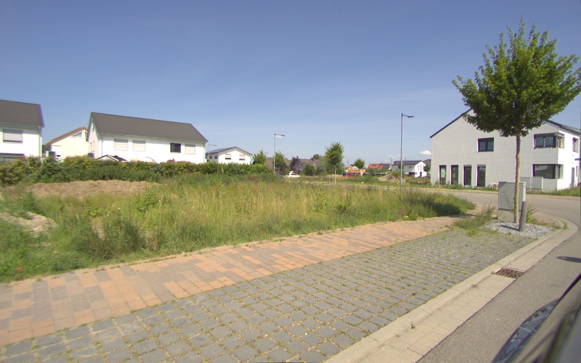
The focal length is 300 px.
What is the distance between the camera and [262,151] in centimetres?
5702

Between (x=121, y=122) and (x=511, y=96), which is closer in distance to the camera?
(x=511, y=96)

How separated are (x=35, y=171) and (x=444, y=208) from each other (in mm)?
28837

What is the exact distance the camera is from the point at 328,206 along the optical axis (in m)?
10.3

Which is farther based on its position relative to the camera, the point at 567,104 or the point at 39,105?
the point at 39,105

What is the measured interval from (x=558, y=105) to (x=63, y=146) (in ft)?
222

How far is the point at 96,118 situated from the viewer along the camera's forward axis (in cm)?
4084

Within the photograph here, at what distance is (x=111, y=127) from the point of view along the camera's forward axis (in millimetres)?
39514

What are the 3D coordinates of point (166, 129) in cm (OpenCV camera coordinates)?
(-1798, -697, 4485)

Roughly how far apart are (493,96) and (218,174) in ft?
73.0

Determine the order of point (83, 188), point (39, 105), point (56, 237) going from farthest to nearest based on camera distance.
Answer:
point (39, 105), point (83, 188), point (56, 237)

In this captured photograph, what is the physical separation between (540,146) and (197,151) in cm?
4131

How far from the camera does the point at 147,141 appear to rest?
134ft

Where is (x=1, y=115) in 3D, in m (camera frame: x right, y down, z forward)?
(-31.08, -6.60, 32.71)

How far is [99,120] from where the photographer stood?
4018cm

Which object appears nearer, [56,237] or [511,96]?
[56,237]

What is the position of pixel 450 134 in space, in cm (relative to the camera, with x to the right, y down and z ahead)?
(1931, -496, 3534)

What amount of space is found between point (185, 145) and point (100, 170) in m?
18.9

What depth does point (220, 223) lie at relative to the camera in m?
6.86

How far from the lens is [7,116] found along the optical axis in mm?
32933

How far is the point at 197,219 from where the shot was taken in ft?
21.2

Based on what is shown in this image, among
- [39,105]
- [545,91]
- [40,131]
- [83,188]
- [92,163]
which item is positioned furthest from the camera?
[39,105]

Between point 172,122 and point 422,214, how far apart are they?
4532 cm
